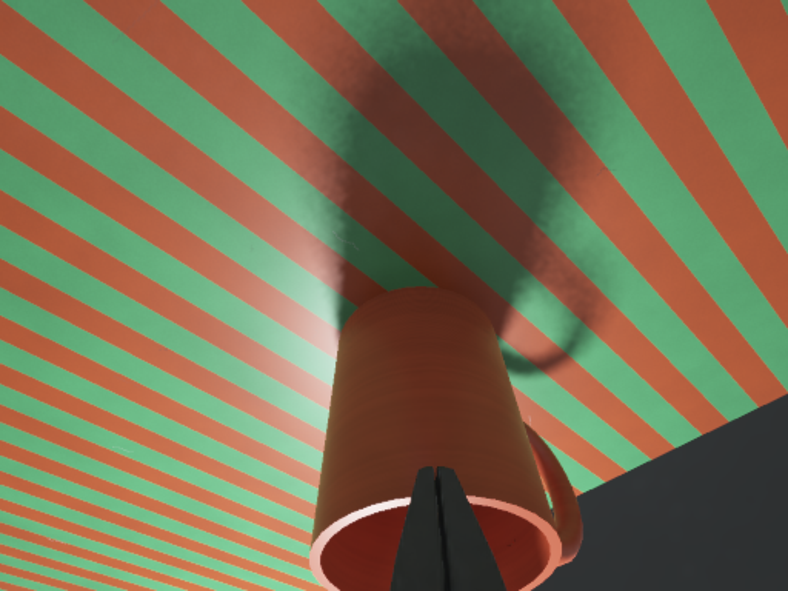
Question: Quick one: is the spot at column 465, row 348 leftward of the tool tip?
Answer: no

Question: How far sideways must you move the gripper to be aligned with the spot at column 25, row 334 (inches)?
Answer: left by 6.5 in

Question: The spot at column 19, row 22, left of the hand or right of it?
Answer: left

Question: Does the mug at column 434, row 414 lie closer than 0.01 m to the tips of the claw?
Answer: no

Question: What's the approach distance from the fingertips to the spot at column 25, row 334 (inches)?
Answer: 3.6 in

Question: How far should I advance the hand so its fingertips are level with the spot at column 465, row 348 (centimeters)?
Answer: 5.6 cm

